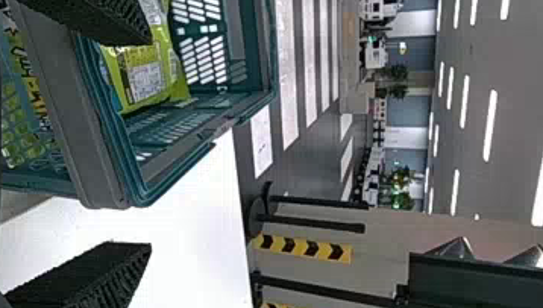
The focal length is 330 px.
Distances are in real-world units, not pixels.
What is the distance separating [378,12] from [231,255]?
8876mm

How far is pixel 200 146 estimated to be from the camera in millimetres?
290

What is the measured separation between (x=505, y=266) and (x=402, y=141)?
13392 millimetres

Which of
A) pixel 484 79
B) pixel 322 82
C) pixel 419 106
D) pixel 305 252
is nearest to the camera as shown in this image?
pixel 305 252

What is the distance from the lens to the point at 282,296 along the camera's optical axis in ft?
9.207

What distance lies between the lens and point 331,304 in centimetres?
265.5

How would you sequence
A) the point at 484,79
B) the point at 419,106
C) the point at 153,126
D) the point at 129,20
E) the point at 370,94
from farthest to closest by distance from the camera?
the point at 419,106
the point at 370,94
the point at 484,79
the point at 153,126
the point at 129,20

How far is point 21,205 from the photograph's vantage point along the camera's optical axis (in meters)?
0.304

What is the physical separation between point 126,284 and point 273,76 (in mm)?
325

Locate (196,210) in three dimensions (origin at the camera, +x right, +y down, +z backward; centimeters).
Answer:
(-13.0, 9.7, -57.6)

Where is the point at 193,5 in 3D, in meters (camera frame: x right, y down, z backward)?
(-0.108, -0.206, -0.448)

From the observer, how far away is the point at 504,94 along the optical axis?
4996 millimetres

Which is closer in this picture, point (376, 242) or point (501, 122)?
point (376, 242)

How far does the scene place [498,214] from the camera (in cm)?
502.7

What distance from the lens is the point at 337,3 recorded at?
5.774m

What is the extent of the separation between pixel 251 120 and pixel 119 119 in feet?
7.910

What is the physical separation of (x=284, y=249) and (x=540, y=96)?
11.637 ft

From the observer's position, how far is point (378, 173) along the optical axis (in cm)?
1030.1

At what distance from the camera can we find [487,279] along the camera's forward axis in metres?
1.530

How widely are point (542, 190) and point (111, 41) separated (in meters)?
4.577

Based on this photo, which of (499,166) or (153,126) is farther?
(499,166)

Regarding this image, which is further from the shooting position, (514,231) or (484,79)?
(484,79)

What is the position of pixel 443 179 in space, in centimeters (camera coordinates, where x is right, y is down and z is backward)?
(510.7, 76.3, -967.0)
